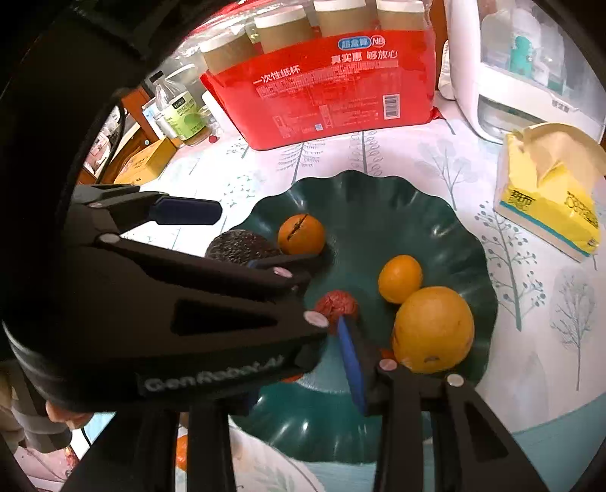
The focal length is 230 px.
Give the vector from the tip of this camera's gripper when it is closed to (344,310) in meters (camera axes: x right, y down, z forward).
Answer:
(0.025, -0.004, 0.014)

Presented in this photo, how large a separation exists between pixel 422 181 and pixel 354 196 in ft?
0.263

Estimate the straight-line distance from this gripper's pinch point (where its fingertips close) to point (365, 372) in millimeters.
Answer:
58

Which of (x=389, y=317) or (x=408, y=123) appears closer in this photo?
(x=389, y=317)

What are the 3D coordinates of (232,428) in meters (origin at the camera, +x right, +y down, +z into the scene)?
(-0.062, 0.146, 0.155)

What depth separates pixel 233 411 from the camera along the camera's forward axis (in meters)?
0.062

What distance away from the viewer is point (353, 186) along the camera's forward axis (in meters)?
0.205

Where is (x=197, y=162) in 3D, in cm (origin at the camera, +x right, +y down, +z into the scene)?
(-19.8, -18.1, 37.0)

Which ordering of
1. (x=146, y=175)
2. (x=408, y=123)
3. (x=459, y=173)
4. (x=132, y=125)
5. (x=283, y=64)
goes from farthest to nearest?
(x=132, y=125) → (x=146, y=175) → (x=408, y=123) → (x=459, y=173) → (x=283, y=64)

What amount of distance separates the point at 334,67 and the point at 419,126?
0.145 meters

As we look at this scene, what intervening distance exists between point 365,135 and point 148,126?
617 mm

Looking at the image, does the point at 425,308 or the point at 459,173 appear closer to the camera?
the point at 425,308

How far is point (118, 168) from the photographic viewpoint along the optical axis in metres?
0.954

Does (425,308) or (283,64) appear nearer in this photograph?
(425,308)

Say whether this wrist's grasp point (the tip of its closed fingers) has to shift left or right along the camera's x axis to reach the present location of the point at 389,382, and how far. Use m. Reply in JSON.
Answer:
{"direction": "right", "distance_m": 0.029}

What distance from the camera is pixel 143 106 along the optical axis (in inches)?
15.10

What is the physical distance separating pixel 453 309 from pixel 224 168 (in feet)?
1.139

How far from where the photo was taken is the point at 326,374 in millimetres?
154

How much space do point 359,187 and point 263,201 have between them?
94 mm

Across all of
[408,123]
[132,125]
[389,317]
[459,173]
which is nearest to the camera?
[389,317]

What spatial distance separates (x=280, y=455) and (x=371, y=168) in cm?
29.3

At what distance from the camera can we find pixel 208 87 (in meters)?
0.209

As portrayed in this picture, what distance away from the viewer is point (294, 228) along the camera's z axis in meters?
0.179

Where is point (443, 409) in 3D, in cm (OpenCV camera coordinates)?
(4.8, 5.1, 5.6)

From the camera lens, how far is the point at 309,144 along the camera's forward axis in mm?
290

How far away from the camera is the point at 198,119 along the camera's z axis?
0.378 m

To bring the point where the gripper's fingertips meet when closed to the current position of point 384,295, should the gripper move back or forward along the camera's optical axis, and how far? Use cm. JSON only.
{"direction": "forward", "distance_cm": 2.2}
